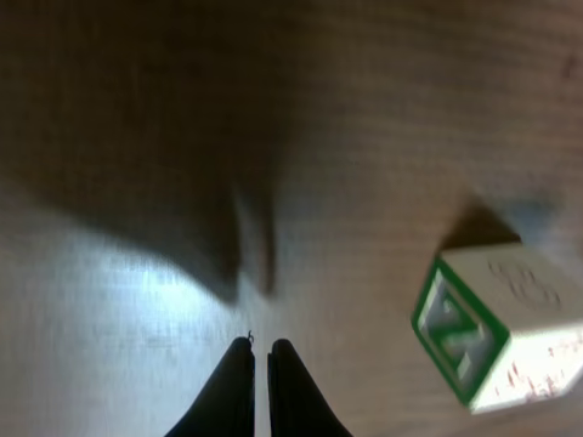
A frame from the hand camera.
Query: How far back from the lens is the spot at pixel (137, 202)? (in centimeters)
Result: 7.8 cm
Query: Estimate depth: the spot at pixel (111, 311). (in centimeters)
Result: 9.2 cm
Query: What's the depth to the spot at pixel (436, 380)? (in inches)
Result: 6.1 in
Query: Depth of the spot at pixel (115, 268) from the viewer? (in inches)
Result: 3.4 in
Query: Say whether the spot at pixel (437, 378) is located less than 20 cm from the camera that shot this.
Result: yes
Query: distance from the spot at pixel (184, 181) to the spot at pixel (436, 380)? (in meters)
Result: 0.130 m
